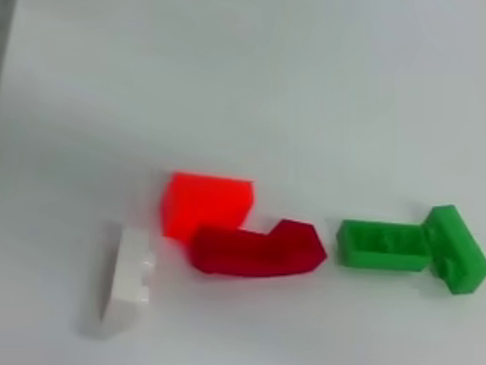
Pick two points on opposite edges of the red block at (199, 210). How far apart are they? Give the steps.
Real size ≈ 3.1 cm
Edge pixels: (161, 206), (246, 215)
Apparent size = √((246 - 161)² + (215 - 206)²) = 85 px
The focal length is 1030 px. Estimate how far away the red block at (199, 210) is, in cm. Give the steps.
Depth = focal length · real size / apparent size = 1030 · 3.1 / 85 = 37.6 cm
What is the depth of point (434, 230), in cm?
38.7
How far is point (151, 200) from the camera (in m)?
0.378
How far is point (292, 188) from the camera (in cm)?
39.8
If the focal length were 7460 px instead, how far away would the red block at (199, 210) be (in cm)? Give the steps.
Depth = focal length · real size / apparent size = 7460 · 3.1 / 85 = 272.1 cm
